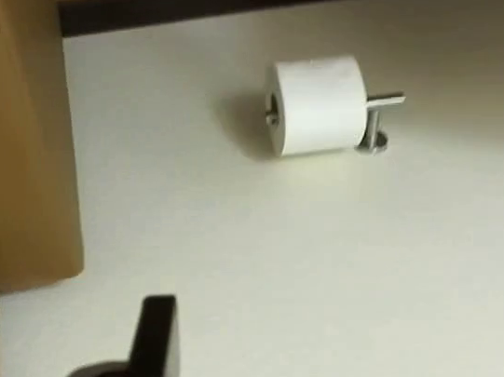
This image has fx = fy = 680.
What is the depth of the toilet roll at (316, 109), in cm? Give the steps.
Real size ≈ 11.1 cm
Endpoints: (312, 60), (321, 151)
Size in pixels = √((321 − 312)² + (151 − 60)²) = 91 px
Depth = focal length × real size / size in pixels = 680 × 11.1 / 91 = 82.9 cm
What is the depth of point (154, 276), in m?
0.77
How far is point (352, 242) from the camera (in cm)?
79.0
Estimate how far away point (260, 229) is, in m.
0.81
